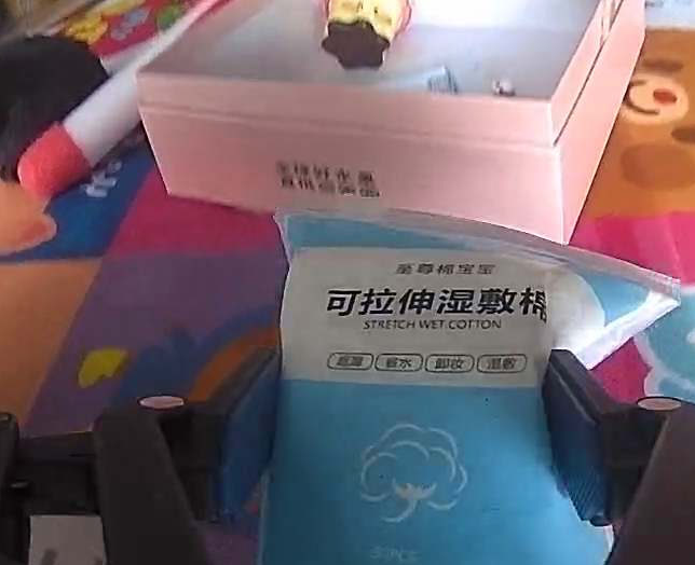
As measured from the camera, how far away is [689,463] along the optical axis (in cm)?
7.7

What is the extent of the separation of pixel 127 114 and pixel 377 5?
0.518ft

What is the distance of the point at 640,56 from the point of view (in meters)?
0.430

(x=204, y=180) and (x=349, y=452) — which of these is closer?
(x=349, y=452)

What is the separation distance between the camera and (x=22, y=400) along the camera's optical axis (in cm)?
31.2

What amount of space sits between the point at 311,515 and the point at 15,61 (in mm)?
387

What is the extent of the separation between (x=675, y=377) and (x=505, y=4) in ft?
0.891

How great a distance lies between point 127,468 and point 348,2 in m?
0.418

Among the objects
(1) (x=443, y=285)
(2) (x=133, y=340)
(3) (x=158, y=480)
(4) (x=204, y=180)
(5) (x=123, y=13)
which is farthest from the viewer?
(5) (x=123, y=13)

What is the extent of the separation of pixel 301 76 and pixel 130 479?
1.353 ft

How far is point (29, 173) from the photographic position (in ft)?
1.363

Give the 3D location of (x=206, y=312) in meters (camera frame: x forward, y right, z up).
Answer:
(0.334, -0.059, -0.013)

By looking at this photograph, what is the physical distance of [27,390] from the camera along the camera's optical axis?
31.5cm

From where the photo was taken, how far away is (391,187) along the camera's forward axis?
32.5 cm

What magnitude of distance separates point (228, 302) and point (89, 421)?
7.8 centimetres

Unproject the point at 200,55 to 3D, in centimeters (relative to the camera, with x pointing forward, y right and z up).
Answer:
(40.0, -7.7, 11.6)

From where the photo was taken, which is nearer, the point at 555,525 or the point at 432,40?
the point at 555,525

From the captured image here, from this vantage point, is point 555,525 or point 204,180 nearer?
point 555,525

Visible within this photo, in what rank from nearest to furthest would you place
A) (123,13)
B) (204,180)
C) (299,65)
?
(204,180) → (299,65) → (123,13)

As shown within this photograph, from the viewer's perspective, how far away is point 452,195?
308 mm

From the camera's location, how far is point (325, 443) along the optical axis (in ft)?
0.395

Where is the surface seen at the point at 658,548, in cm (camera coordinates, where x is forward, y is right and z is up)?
(6.4, 2.6, -2.4)

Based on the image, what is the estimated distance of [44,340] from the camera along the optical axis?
33.9 cm
